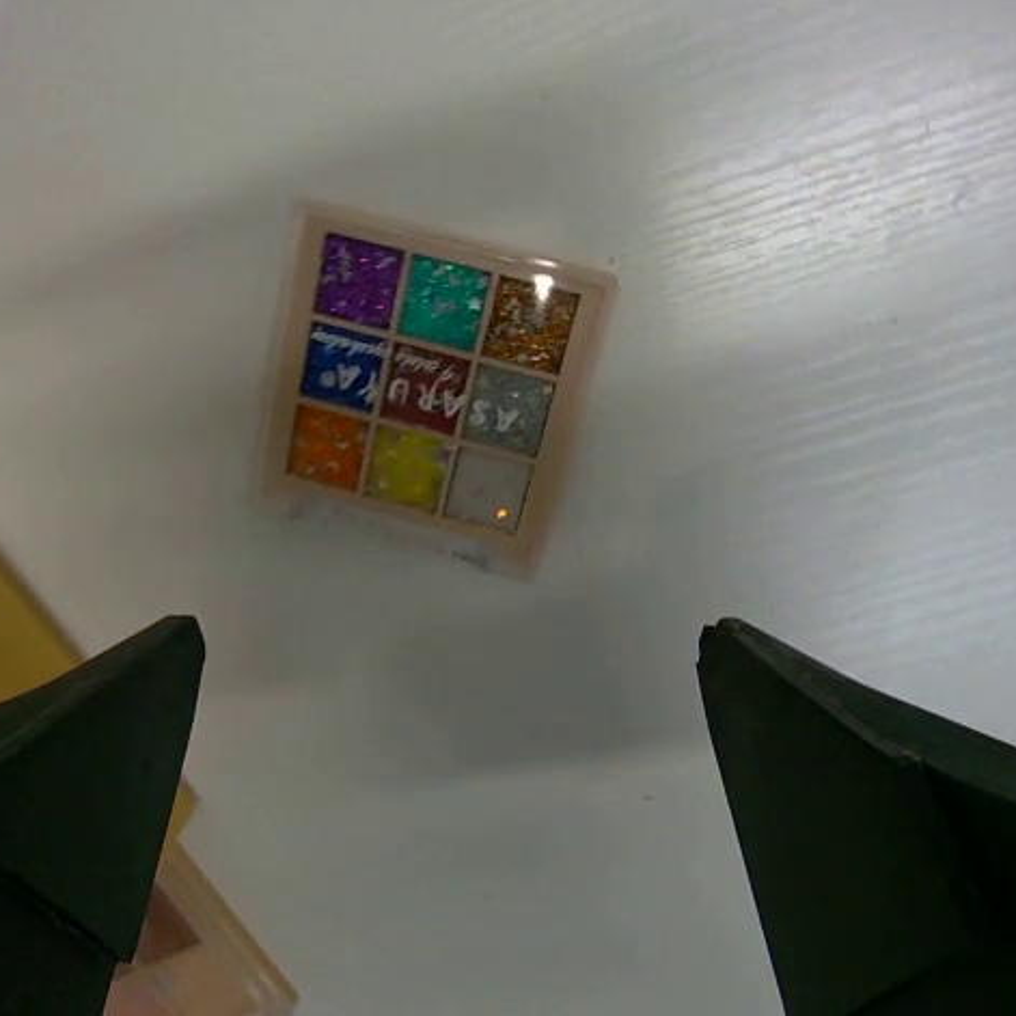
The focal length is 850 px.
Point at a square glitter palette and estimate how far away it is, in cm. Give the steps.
Pixel: (432, 367)
Edges: (276, 349), (574, 427)
Size in the image = √((574 − 276)² + (427 − 349)²) = 308 px
Real size ≈ 7.0 cm
Depth = focal length × real size / size in the image = 850 × 7.0 / 308 = 19.3 cm
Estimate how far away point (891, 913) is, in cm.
8.5
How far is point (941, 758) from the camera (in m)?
0.083
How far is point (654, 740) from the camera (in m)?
0.211
